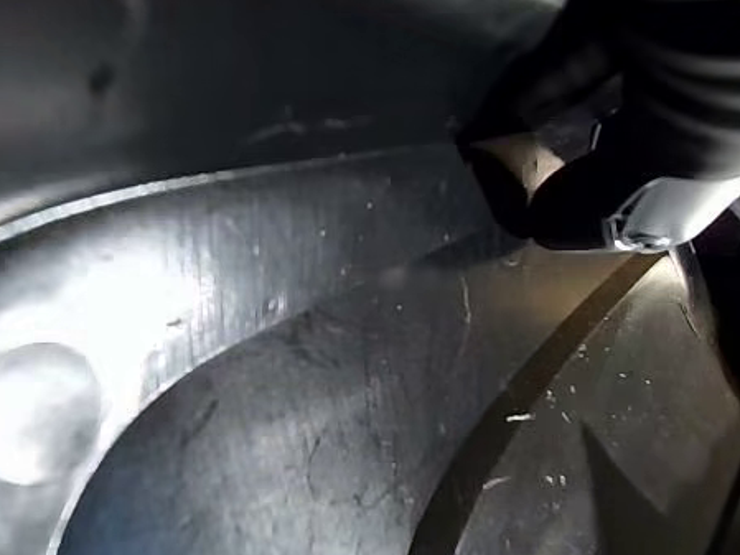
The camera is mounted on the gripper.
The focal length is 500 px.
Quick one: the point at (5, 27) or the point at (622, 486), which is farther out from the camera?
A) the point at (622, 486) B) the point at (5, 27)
A)
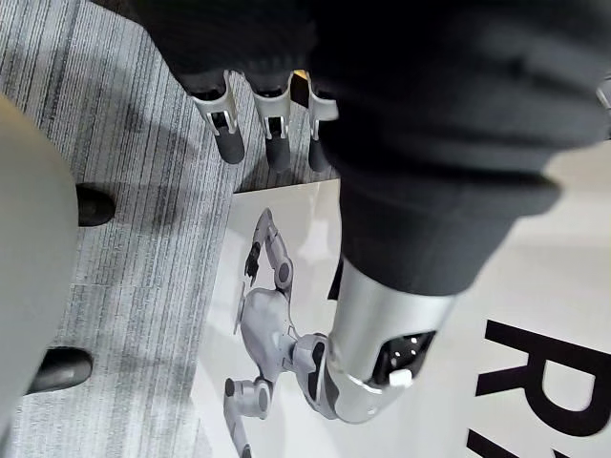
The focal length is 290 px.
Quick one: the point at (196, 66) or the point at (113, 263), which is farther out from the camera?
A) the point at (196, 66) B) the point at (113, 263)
B)
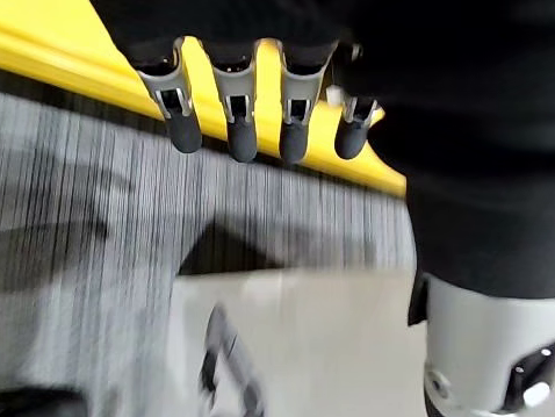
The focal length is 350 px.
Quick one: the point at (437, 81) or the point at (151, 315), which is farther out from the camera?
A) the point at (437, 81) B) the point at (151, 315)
B)
